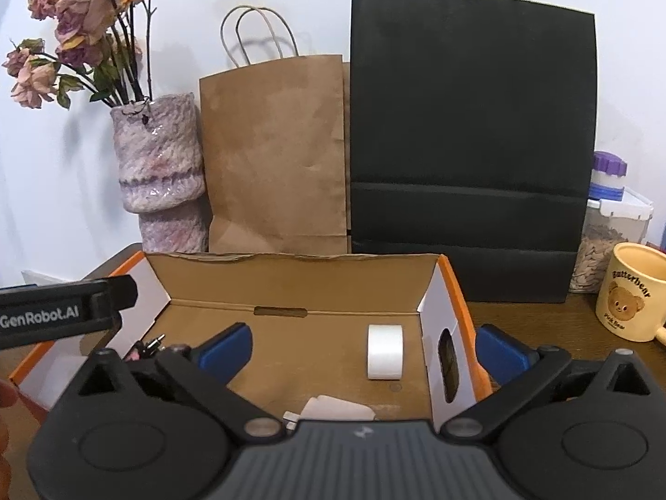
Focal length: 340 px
What's the grasp width for the white charger block at 383,338? Measure in metres. A rough figure will do.
0.03
What is the real-world size of the white charger block at 383,338 at its longest? Measure in metres. A rough figure will do.
0.04
how far the white charger block at 383,338 from the black paper bag at 473,137
Measure in metres. A rough figure will do.
0.21
Nearer to camera: the white charger block at 383,338, or the black paper bag?
white charger block
What's the camera's distance to the yellow bear mug? Measure in metres. A rough figure will do.
0.26
